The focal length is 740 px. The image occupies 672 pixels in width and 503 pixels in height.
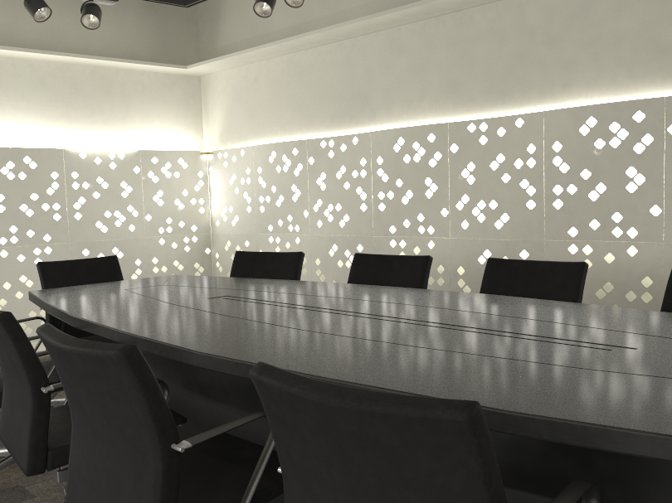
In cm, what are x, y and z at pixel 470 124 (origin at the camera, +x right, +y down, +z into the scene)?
(75, -71, 415)

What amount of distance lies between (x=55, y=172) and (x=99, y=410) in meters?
4.04

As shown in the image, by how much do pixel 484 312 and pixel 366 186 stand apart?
99.3 inches

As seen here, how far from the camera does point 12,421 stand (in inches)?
80.0

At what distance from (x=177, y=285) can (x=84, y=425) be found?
5.24 ft

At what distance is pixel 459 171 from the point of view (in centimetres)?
415

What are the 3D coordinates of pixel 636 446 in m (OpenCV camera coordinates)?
(0.45, 0.29, 1.12)

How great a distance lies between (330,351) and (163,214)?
4140mm

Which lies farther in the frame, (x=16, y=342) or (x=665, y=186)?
(x=665, y=186)

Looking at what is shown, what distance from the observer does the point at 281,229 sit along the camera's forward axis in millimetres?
5319

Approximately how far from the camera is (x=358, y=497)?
3.60 feet

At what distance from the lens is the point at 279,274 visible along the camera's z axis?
3.62 meters

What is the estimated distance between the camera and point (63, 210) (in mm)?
5065

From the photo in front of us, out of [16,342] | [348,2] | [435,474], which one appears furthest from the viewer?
[348,2]

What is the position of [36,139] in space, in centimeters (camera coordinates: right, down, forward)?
(-207, -78, 507)

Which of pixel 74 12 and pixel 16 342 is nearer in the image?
pixel 16 342

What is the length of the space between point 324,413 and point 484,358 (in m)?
0.65

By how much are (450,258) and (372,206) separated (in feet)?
2.18

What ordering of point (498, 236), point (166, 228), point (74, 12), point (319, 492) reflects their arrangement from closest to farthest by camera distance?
point (319, 492) < point (498, 236) < point (74, 12) < point (166, 228)

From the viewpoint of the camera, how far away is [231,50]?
5665 millimetres

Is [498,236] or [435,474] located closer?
[435,474]

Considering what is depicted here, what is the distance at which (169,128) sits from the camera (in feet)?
19.0

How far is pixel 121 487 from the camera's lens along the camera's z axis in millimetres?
1508
